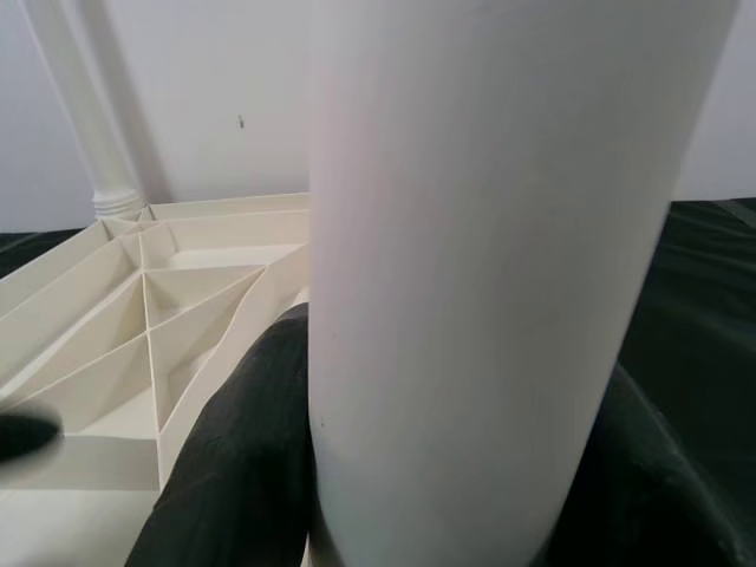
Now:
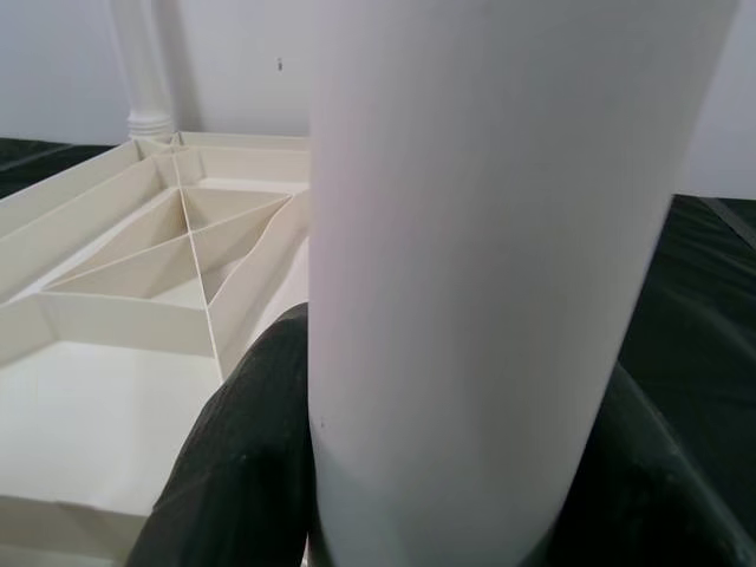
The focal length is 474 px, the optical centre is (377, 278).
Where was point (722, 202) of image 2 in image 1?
[739, 203]
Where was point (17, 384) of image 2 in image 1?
out of view
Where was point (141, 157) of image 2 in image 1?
[109, 238]
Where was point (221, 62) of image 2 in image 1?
[181, 128]
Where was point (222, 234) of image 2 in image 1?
[188, 323]
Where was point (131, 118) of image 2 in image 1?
[96, 198]
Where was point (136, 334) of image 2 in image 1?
[83, 472]
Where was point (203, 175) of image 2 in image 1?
[176, 249]
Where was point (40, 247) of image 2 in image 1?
out of view
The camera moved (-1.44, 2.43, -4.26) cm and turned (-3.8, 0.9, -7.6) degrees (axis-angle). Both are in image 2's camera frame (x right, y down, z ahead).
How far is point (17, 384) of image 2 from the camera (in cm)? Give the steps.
In image 1: out of view, so can't triangulate
Estimated depth ≈ 24.3 cm
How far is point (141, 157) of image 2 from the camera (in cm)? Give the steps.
In image 1: (109, 238)
Lens distortion: small
Without the rotation = (109, 238) rotated by (3.8, -0.9, 7.6) degrees = (106, 169)
Parallax in x = 106 - 141 = -35 px
Pixels from centre = 106 - 377 = -271 px
Depth = (focal length · move right - pixels from centre · move ahead) / parallax = (474 · (-1.44) - (-271) · (-4.26)) / (-35) = (-682.56 - 1154.46) / (-35) = -1837.02 / (-35) = 52.5 cm
